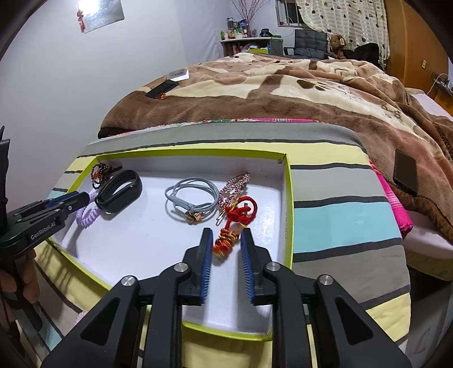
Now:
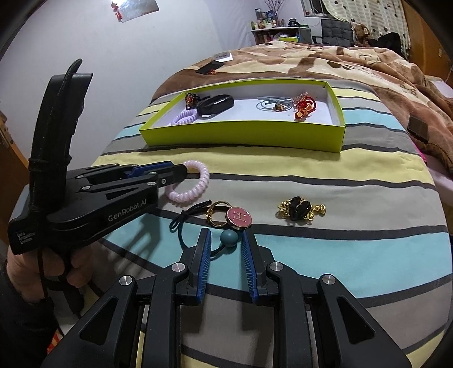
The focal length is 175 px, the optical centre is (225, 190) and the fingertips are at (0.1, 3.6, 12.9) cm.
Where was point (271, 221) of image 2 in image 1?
out of view
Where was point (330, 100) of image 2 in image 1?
[285, 190]
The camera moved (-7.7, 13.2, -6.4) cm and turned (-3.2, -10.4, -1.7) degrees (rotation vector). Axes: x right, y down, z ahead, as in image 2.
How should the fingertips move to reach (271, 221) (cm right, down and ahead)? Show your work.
Same point in image 1: out of view, so can't triangulate
Depth by eye ≈ 12.9 cm
Right of the camera ≈ 3.6 cm
Down from the camera ≈ 2.4 cm
From the fingertips = (right, down, depth) − fingertips = (3.6, 2.4, 12.9) − (0.1, 3.6, 12.9) = (3.5, -1.2, 0.0) cm
Would the fingertips close on that exact spot? maybe
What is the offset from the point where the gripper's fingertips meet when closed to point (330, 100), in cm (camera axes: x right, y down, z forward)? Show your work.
Same point in image 1: (285, 190)
Lens distortion: too large to triangulate
Depth by eye ≈ 19.4 cm
Right of the camera ≈ 15.3 cm
Down from the camera ≈ -13.0 cm
From the fingertips = (right, down, depth) − fingertips = (15.3, -13.0, 19.4) − (0.1, 3.6, 12.9) = (15.2, -16.6, 6.5) cm
Would the fingertips close on that exact spot? no
